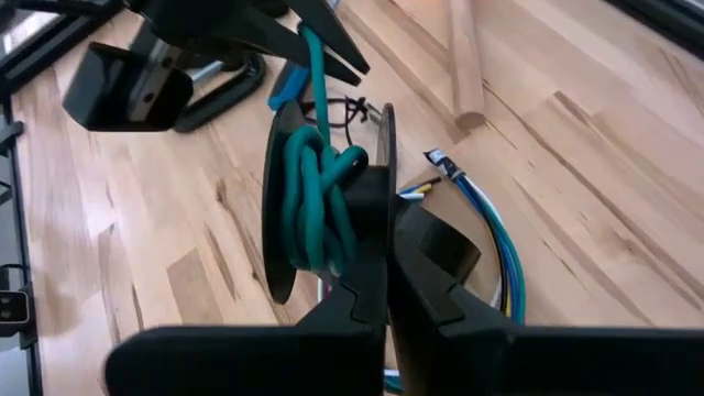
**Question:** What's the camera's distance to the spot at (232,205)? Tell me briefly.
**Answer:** The spot at (232,205) sits 39.9 centimetres from the camera.

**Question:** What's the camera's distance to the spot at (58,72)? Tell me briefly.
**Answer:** The spot at (58,72) sits 60.7 centimetres from the camera.

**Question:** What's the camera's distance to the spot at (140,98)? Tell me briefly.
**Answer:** The spot at (140,98) sits 17.7 centimetres from the camera.

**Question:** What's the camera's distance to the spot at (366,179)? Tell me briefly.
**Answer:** The spot at (366,179) sits 11.1 centimetres from the camera.

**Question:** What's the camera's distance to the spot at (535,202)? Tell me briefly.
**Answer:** The spot at (535,202) sits 30.3 centimetres from the camera.

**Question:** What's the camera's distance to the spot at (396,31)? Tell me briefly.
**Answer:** The spot at (396,31) sits 41.3 centimetres from the camera.

